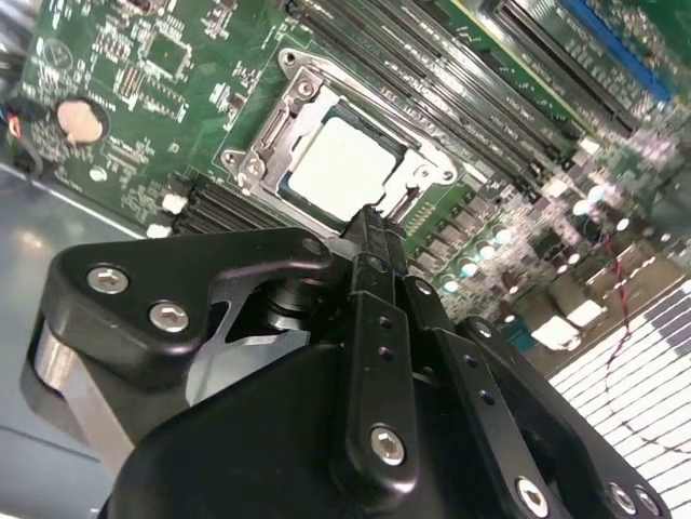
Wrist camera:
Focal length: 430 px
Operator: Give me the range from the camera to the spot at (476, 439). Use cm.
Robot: 7.1 cm.
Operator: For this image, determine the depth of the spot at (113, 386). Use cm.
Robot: 6.6 cm.
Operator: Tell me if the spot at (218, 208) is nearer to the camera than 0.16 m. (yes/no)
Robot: No.
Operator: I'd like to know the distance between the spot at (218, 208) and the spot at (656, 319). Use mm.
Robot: 230 mm.
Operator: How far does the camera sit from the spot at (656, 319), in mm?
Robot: 212 mm.
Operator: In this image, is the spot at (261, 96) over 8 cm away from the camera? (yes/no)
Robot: Yes.
